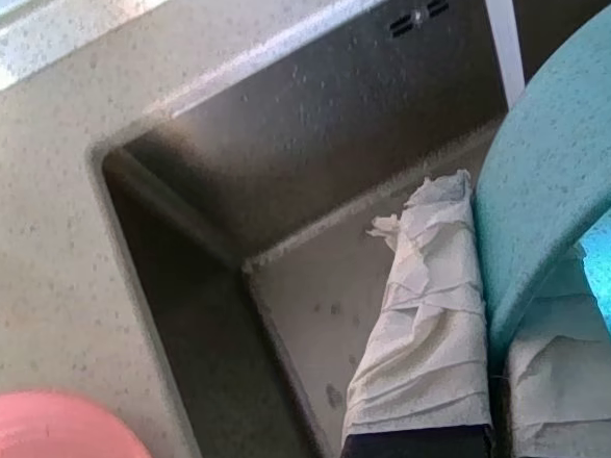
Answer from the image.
Please report the distance between the lens and the surface at (105, 227). Answer: 0.468 metres
Identify the one closer to the camera: the surface at (288, 439) or the surface at (260, 235). Answer: the surface at (288, 439)
The surface at (189, 183): how much farther than the surface at (127, 391)? Answer: 0.162 metres
Can you tell how far the surface at (230, 365) is from the camera? Answer: 0.510 metres
How far is the surface at (237, 233) from me, looking through this camera? Answer: 0.635 metres
Distance, the surface at (189, 183) to the surface at (288, 439)? Answer: 0.218 metres
